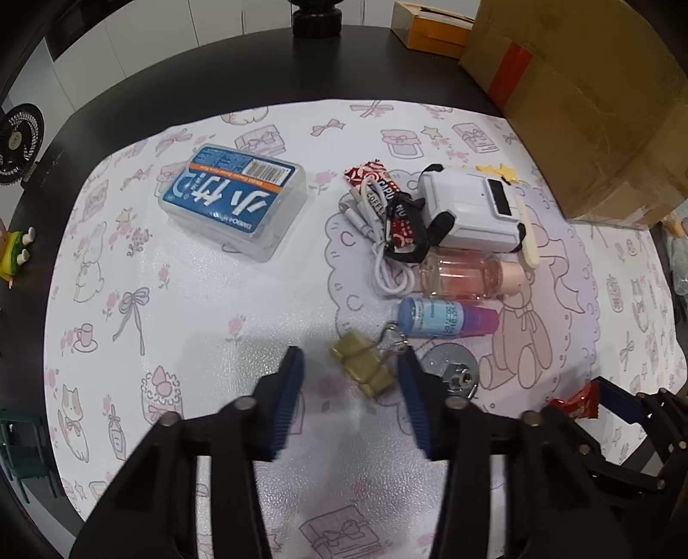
- Could you estimate how far the spot at [397, 93] is from the camera? Answer in cm.
- Its depth is about 21 cm.
- Could you estimate how far the spot at [402, 215] is from the camera? Answer in cm.
- Its depth is about 14 cm.
- Could you estimate how far the spot at [502, 87] is from the camera? Answer in cm.
- Its depth is about 20 cm.
- Could you estimate how far the spot at [195, 370] is from the camera? Answer in cm.
- Its depth is about 12 cm.
- Could you estimate how far the spot at [361, 81] is from the camera? Answer in cm.
- Its depth is about 22 cm.
- Could you estimate how far the spot at [281, 107] is from the camera? Answer in cm.
- Its depth is about 19 cm.
- At what distance from the camera does the spot at [353, 443] appear? Answer in cm.
- That's 12 cm.
